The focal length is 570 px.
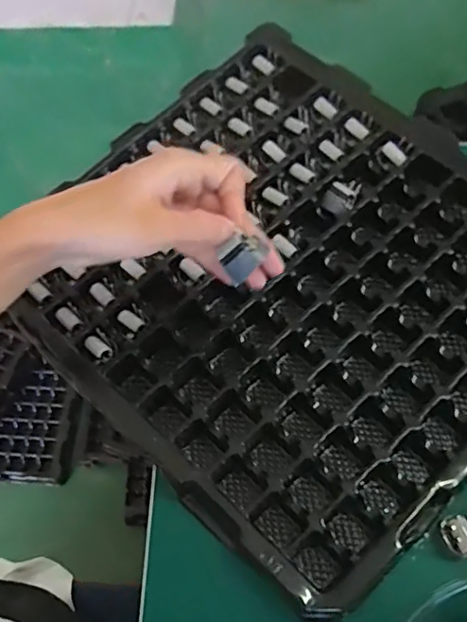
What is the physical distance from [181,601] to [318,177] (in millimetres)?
361

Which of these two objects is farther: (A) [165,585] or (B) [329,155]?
(B) [329,155]

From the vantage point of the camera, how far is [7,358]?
49.66 inches

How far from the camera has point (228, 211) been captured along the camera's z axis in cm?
34.8

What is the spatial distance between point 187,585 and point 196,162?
0.29 meters

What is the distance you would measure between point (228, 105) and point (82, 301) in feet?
0.75

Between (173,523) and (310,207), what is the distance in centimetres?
27.6

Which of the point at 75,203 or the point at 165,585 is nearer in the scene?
the point at 75,203

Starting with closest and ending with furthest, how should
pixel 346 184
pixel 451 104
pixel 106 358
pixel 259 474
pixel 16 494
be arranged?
pixel 259 474, pixel 106 358, pixel 346 184, pixel 451 104, pixel 16 494

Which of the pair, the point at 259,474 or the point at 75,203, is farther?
the point at 259,474

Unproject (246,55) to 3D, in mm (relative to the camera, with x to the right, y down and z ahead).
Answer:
(11, -225, 572)

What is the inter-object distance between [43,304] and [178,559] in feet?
0.74

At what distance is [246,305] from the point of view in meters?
0.44

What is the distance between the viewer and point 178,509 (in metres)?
0.39

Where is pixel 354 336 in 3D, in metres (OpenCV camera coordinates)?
(0.089, 0.021, 0.422)

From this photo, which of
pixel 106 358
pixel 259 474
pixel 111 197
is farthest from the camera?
pixel 106 358

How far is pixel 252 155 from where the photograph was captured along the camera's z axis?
52.0 centimetres

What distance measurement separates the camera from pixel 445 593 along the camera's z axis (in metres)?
0.34

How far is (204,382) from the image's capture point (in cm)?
43.4

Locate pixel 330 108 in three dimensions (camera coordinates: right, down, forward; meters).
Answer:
(0.086, -0.173, 0.548)

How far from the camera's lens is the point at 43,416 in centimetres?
121.1

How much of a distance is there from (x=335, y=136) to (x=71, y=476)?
892mm

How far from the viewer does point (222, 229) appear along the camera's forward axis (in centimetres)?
33.6
